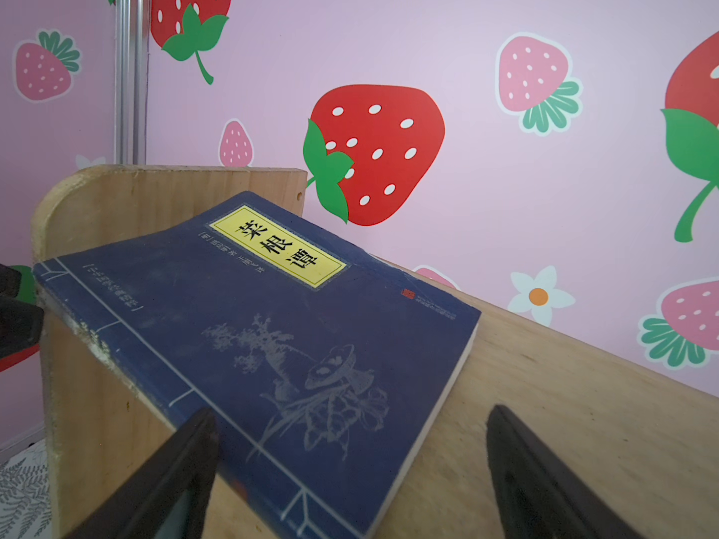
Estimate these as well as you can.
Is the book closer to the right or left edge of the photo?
Left.
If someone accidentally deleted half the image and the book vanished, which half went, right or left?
Left.
